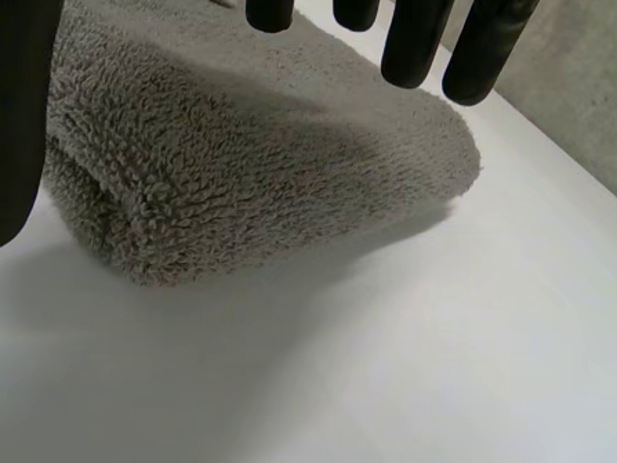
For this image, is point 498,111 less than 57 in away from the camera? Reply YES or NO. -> YES
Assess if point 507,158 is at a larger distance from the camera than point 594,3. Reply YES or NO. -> NO
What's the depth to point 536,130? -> 24.1 in
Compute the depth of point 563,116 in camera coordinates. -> 24.3 in
